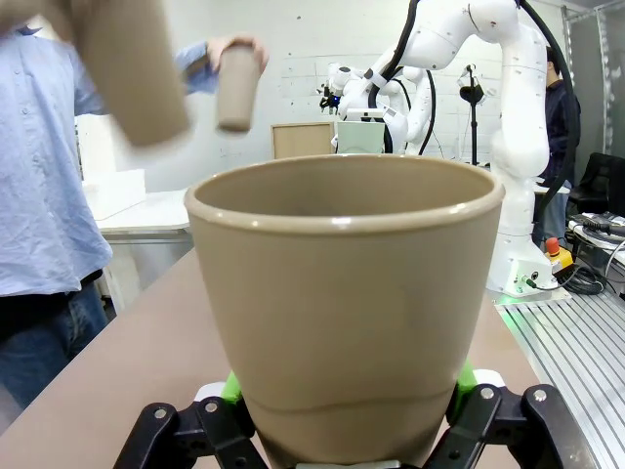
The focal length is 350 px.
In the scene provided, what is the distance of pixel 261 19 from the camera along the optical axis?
10.182ft

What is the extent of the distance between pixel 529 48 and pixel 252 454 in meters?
0.876

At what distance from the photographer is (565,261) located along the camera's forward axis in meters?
0.800

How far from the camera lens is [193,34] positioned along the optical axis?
2.700 metres

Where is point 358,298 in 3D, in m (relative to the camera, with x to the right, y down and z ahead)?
(0.008, 0.010, 0.062)

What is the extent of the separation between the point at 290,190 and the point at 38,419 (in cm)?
41.7

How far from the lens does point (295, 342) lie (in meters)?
0.069

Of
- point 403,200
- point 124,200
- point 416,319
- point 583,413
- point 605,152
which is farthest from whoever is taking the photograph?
point 605,152

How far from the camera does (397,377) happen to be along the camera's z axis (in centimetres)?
7.3

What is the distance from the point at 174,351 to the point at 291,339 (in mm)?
428

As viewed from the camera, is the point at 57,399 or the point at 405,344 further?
the point at 57,399

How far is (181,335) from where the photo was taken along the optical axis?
18.60 inches

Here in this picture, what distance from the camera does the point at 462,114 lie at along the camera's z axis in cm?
266.4

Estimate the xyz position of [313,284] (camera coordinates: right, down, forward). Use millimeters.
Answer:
(0, 8, 61)

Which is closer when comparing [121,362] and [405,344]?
[405,344]

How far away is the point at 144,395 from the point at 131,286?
6.301ft

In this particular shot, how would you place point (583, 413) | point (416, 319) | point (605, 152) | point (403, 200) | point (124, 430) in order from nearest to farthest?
point (416, 319) < point (403, 200) < point (124, 430) < point (583, 413) < point (605, 152)

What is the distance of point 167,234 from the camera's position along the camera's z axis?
48.94 inches

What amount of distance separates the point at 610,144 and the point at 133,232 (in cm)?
381.7

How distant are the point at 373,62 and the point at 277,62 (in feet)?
3.216

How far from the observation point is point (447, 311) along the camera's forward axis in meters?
0.069

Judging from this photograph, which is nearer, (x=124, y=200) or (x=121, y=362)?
(x=121, y=362)

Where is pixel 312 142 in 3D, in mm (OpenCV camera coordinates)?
(0, -650, 2290)
